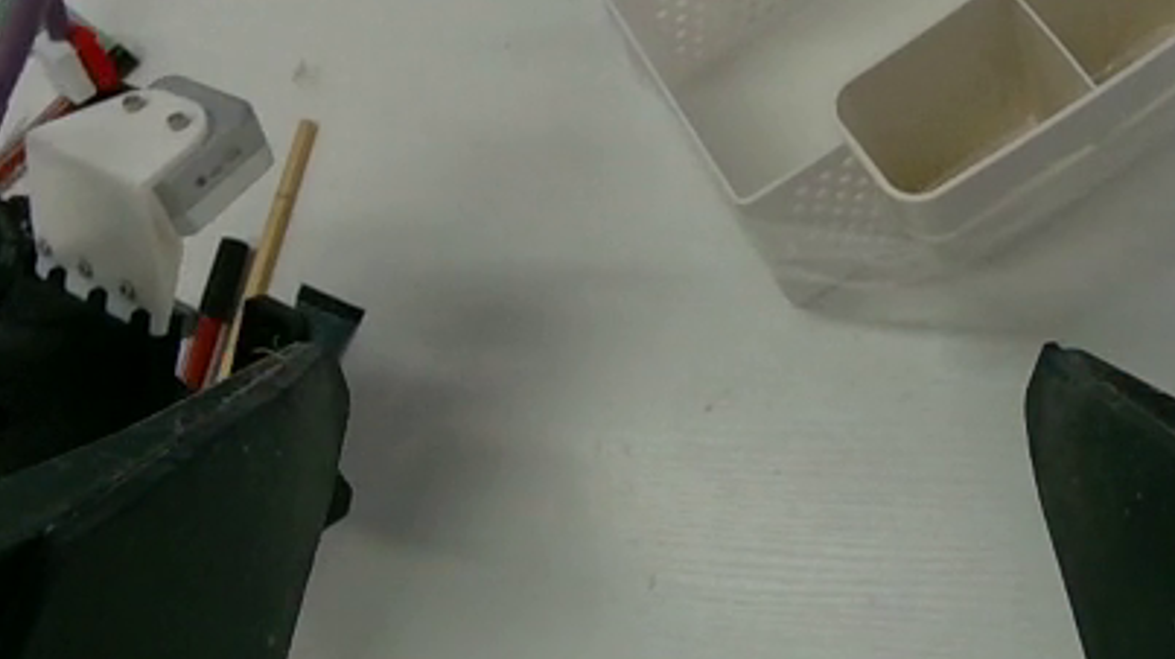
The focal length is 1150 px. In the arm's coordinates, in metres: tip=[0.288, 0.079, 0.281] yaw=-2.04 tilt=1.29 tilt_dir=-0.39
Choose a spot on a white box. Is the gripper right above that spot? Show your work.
White box: pixel (879, 243)
Spot straight below the gripper: (900, 597)
Error right in the image ≈ 0.008 m
Error up in the image ≈ 0.104 m
Image right, in the arm's axes = (cos(yaw), sin(yaw)) = (cos(-2.04), sin(-2.04)) = (-0.452, -0.892)
Image up, in the arm's axes = (-sin(yaw), cos(yaw)) = (0.892, -0.452)
Move = error right × image right + error up × image up = 0.008 × (-0.452, -0.892) + 0.104 × (0.892, -0.452) = (0.089, -0.054) m
Goal = tip + move = (0.288, 0.079) + (0.089, -0.054) = (0.377, 0.025) m
Distance to move = √(0.089² + (-0.054)²) = 0.104 m
Lined up (within 0.02 m)? 0.104 ≥ 0.02, so no
